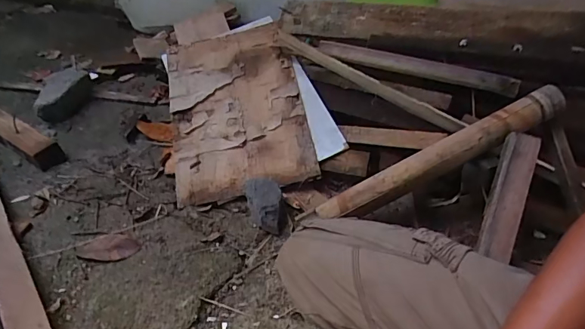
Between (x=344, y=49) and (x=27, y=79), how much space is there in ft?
3.273

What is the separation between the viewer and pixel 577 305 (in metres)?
0.377

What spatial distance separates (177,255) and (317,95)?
51.4cm

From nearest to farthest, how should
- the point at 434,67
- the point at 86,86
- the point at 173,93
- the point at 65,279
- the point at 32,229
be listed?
the point at 65,279 → the point at 32,229 → the point at 434,67 → the point at 173,93 → the point at 86,86

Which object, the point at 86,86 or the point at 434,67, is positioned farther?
the point at 86,86

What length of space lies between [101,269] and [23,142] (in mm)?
421

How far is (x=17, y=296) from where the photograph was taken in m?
0.705

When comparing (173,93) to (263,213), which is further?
(173,93)

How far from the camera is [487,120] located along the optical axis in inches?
33.14

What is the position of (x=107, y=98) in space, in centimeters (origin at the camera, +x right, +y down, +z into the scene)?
(-54.7, -19.6, 125.5)

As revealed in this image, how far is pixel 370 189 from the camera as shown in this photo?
2.727ft

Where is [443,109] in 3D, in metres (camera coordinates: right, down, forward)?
(0.347, -0.128, 0.976)

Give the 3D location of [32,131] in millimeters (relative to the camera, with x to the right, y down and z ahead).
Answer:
(-649, -82, 1056)

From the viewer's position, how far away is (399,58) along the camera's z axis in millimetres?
1011

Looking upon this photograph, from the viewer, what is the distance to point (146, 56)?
1.349m

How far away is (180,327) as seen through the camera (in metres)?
0.750

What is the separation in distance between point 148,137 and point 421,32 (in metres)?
0.741

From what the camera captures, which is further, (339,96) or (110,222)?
(339,96)

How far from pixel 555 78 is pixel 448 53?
0.236 metres

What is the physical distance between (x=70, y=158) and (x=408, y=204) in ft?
2.719

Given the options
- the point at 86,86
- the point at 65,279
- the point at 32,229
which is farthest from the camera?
the point at 86,86

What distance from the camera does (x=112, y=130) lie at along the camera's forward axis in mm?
1151

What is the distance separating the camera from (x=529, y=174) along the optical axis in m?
0.767
